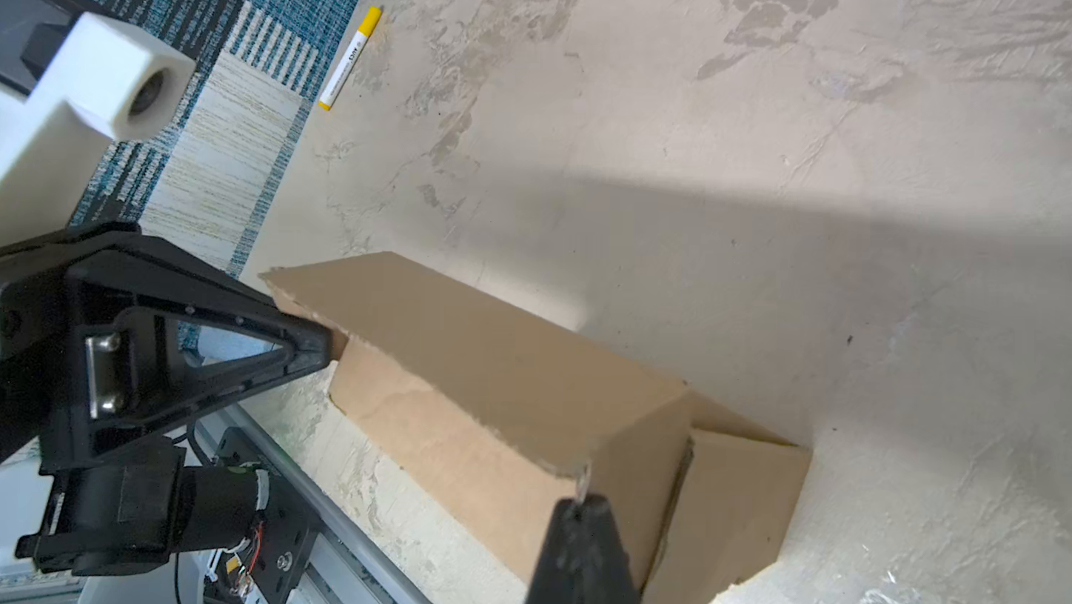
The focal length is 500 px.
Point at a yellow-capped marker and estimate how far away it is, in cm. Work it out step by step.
Location: (372, 16)
Edge pixels: (321, 107), (377, 7)
Apparent span = sqrt((377 - 321)^2 + (107 - 7)^2) = 115 px
True span ≈ 14.1 cm
Distance = focal length * true span / apparent span = 500 * 14.1 / 115 = 61.3 cm
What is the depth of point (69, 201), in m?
0.185
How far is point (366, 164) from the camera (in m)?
0.557
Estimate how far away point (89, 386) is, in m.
0.167
